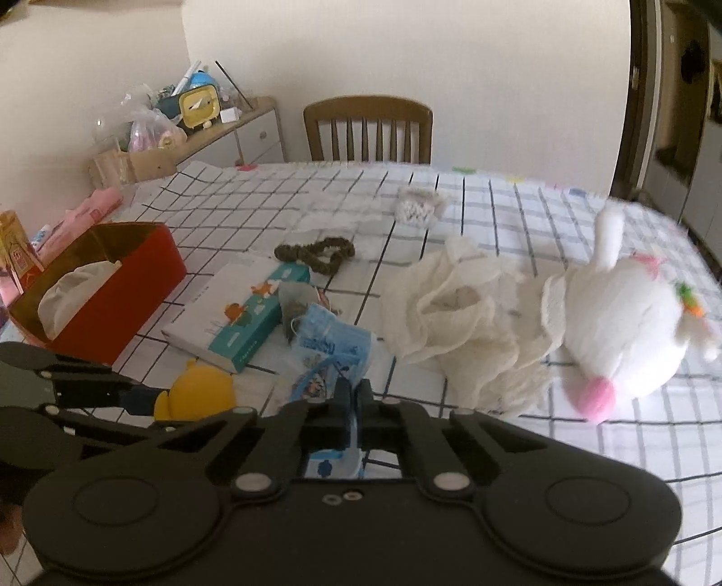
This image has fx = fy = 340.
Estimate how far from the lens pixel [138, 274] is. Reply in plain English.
Maybe 10.7 inches.

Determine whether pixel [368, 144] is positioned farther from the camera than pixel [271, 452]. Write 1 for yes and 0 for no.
1

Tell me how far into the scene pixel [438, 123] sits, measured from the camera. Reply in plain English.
About 39.1 inches.

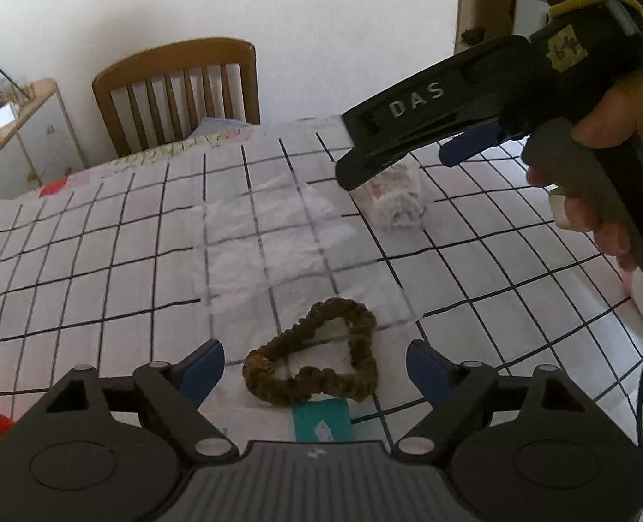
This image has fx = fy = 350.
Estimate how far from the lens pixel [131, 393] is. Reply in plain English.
Maybe 3.1 inches.

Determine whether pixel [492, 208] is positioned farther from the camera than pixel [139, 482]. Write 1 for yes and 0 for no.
1

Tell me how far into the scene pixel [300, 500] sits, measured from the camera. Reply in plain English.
About 1.7 inches.

